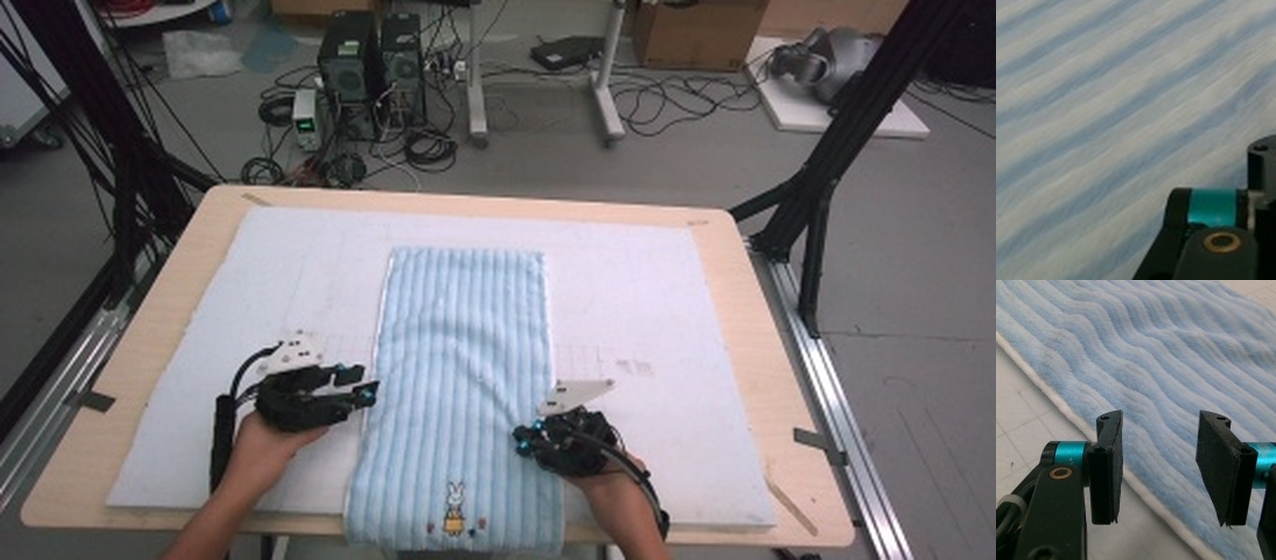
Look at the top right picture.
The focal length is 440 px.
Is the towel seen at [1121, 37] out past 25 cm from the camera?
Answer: no
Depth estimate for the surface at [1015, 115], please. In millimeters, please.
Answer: 151 mm
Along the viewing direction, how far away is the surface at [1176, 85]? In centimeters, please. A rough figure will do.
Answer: 13 cm
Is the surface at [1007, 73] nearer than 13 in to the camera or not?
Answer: yes
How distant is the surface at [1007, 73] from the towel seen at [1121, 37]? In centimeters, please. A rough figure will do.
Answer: 4 cm
